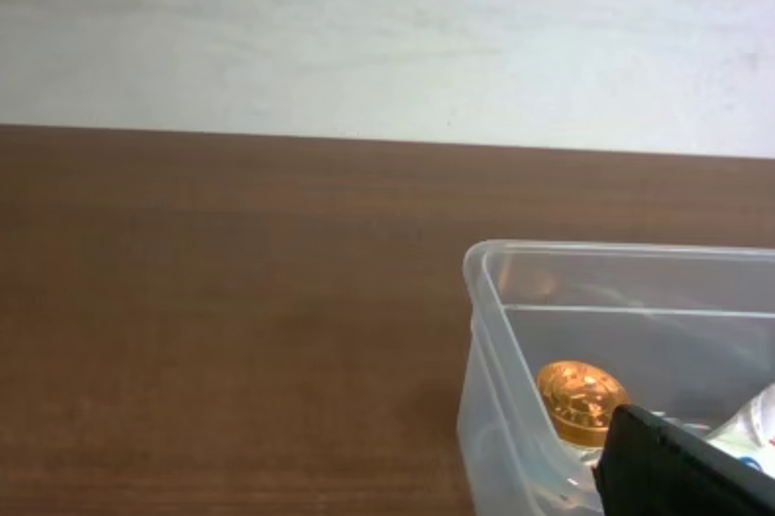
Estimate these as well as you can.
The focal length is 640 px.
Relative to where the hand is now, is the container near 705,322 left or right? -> Right.
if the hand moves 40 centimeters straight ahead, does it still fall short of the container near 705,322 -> No.
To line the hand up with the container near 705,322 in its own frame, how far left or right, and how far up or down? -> 18.4 centimeters right / 9.6 centimeters down.
